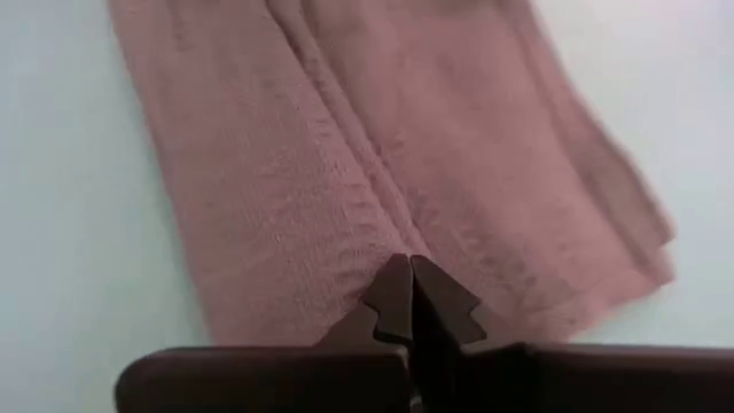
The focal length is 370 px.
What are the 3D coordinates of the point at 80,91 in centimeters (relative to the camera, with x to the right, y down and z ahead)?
(-13.3, -5.4, 16.9)

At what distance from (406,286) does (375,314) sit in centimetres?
1.6

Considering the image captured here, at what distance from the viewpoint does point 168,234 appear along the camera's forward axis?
151 millimetres

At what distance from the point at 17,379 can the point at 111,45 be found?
0.491ft

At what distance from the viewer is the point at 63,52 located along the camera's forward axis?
0.175 metres

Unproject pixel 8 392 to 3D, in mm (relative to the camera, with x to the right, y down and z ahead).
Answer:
(-114, 58, 116)

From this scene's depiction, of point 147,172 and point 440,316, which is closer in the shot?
point 440,316

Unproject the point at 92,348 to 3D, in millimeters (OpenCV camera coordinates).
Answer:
(-96, 48, 126)

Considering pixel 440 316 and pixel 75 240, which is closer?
pixel 440 316

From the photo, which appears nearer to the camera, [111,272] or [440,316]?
[440,316]

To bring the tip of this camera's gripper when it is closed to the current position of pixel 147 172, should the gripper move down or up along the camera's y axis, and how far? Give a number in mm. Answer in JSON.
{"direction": "up", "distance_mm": 34}

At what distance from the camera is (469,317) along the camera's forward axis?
69mm

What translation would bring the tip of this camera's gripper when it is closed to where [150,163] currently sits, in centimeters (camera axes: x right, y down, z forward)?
(-10.7, -3.8, 5.3)

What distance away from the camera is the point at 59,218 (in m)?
0.143

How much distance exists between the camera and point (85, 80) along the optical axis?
0.171m

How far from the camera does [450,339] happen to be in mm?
65

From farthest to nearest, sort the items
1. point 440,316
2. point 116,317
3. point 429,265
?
1. point 116,317
2. point 429,265
3. point 440,316

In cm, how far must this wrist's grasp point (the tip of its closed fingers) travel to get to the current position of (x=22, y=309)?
13.3

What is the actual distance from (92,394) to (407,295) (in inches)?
4.56

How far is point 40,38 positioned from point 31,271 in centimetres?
11.8

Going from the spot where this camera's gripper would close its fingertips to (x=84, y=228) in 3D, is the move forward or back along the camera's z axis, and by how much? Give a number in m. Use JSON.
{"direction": "forward", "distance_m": 0.034}

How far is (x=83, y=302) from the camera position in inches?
5.19

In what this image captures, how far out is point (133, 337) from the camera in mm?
131

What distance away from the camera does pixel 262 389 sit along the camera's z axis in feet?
0.117

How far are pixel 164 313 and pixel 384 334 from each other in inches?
4.41

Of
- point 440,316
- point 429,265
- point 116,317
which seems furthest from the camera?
point 116,317

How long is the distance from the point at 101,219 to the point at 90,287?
0.027 meters
